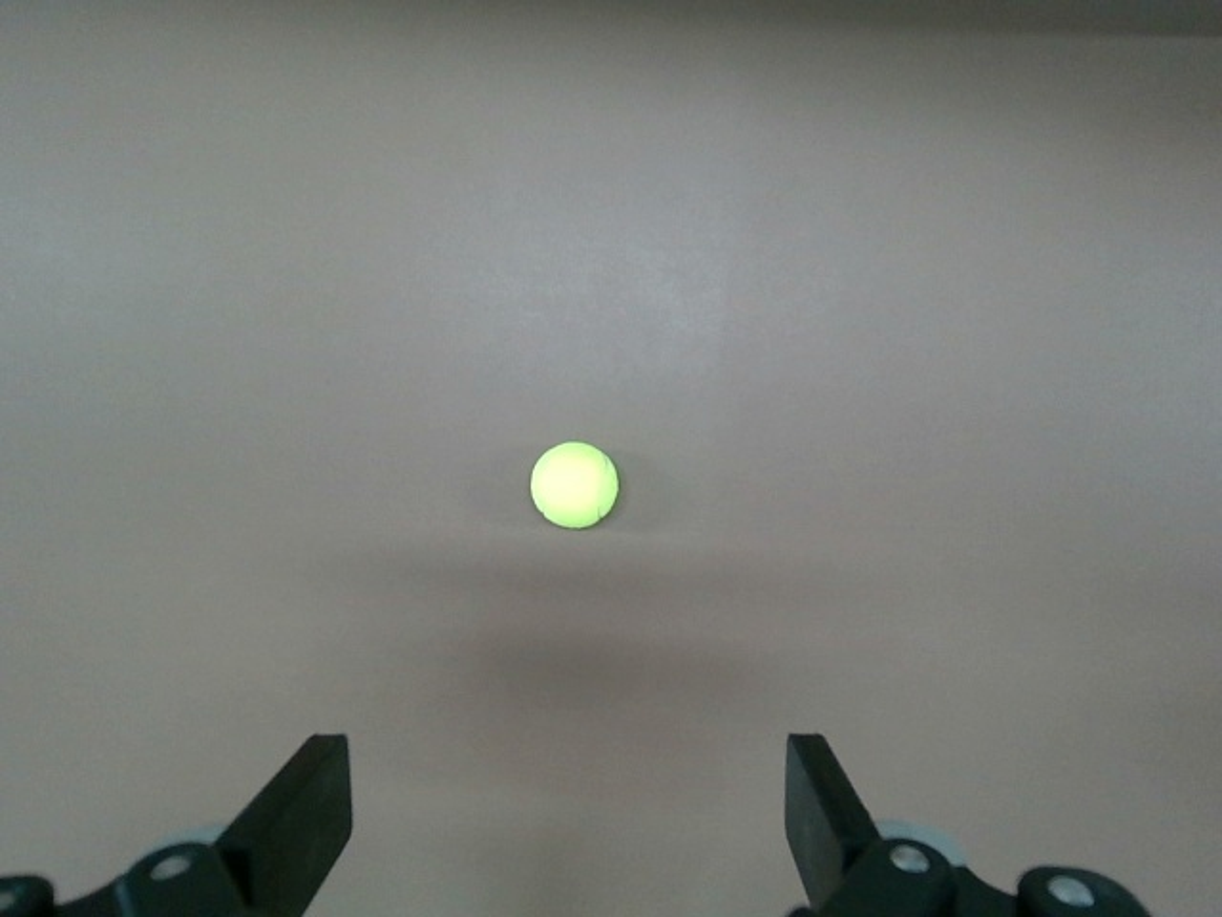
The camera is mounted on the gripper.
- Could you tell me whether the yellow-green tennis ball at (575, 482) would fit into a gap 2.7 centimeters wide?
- No
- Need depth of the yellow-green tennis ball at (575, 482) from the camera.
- 54.9 centimeters
